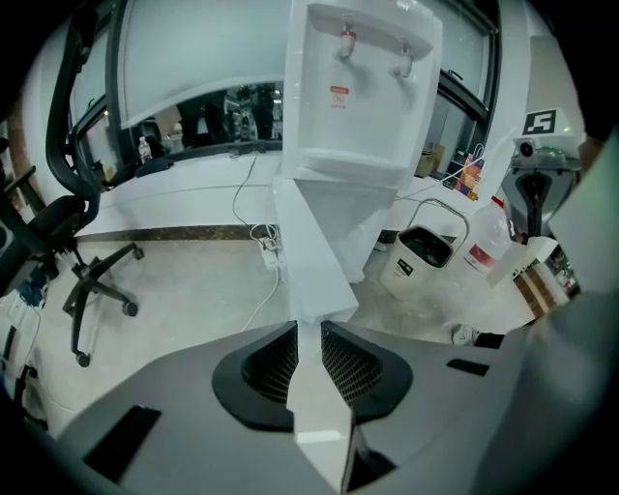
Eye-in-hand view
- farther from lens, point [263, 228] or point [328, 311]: Point [263, 228]
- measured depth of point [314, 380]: 0.33 meters
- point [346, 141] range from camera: 0.25 meters
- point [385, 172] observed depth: 0.27 meters
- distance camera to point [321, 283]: 0.12 meters
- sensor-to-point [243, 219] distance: 0.64 meters
